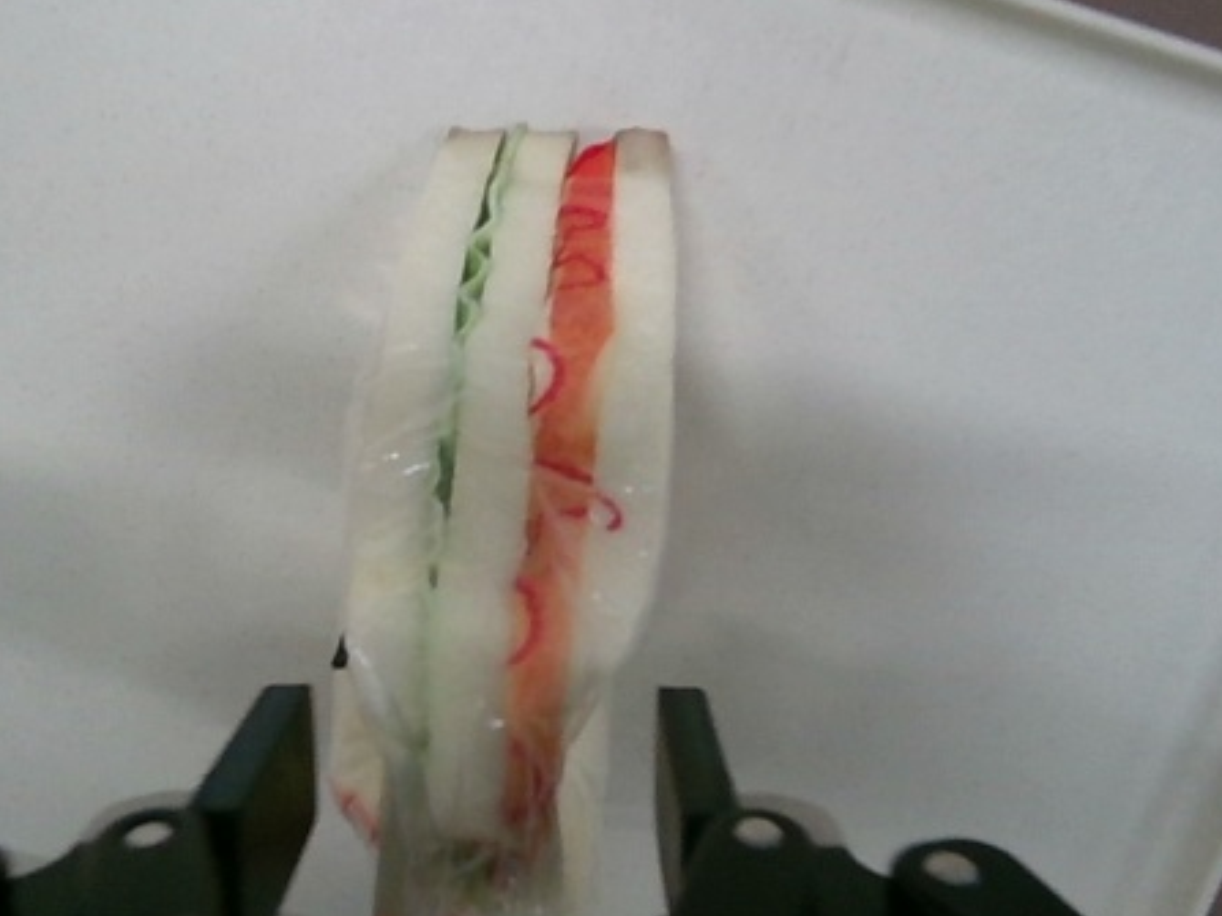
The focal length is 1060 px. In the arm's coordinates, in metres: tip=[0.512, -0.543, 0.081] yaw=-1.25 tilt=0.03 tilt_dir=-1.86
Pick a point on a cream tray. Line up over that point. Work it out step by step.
Cream tray: pixel (15, 269)
Going straight down, the gripper lands at: (489, 734)
Error right in the image ≈ -0.102 m
Error up in the image ≈ 0.068 m
Image right, in the arm's axes = (cos(yaw), sin(yaw)) = (cos(-1.25), sin(-1.25)) = (0.315, -0.949)
Image up, in the arm's axes = (-sin(yaw), cos(yaw)) = (0.949, 0.315)
Move = error right × image right + error up × image up = -0.102 × (0.315, -0.949) + 0.068 × (0.949, 0.315) = (0.032, 0.118) m
Target = tip + move = (0.512, -0.543) + (0.032, 0.118) = (0.544, -0.425) m
Length of the move = √(0.032² + 0.118²) = 0.122 m
Lined up to begin with (within 0.02 m)? 0.122 ≥ 0.02, so no
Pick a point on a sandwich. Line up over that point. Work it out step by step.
Sandwich: pixel (507, 518)
Going straight down, the gripper lands at: (489, 734)
Error right in the image ≈ 0.004 m
Error up in the image ≈ 0.034 m
Image right, in the arm's axes = (cos(yaw), sin(yaw)) = (cos(-1.25), sin(-1.25)) = (0.315, -0.949)
Image up, in the arm's axes = (-sin(yaw), cos(yaw)) = (0.949, 0.315)
Move = error right × image right + error up × image up = 0.004 × (0.315, -0.949) + 0.034 × (0.949, 0.315) = (0.034, 0.007) m
Target = tip + move = (0.512, -0.543) + (0.034, 0.007) = (0.546, -0.536) m
Length of the move = √(0.034² + 0.007²) = 0.035 m
Lined up to begin with (within 0.02 m)? 0.035 ≥ 0.02, so no
